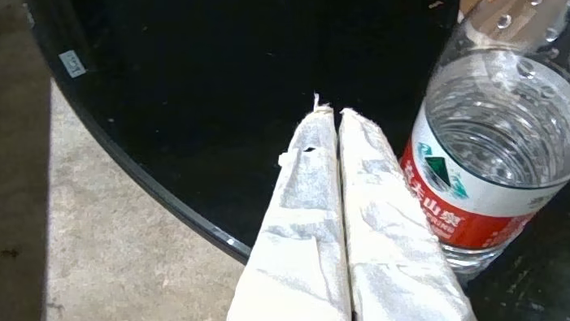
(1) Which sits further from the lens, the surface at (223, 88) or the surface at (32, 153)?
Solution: The surface at (32, 153).
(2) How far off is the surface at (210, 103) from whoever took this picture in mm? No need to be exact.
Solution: Approx. 356 millimeters.
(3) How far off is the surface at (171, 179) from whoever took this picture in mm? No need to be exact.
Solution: Approx. 324 millimeters.
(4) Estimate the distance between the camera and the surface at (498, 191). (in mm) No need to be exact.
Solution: Approx. 193 millimeters.
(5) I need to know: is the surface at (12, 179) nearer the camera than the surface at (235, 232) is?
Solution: No.
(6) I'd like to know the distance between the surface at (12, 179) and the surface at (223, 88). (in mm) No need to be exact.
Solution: Approx. 592 millimeters.
